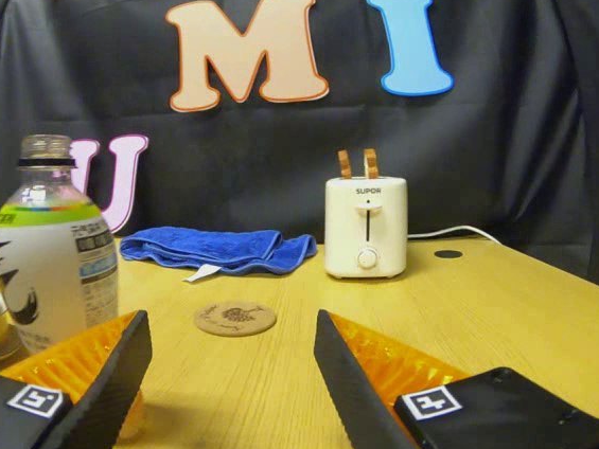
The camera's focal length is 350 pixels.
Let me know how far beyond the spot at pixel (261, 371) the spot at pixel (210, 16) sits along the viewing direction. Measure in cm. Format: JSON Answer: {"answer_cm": 39.6}
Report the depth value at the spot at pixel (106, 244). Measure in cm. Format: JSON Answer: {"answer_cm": 14.9}
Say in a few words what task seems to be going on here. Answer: Making toast
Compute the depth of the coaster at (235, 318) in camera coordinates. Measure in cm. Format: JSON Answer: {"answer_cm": 42.0}
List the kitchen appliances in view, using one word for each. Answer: Toaster
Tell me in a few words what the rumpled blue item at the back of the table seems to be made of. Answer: Soft fabric
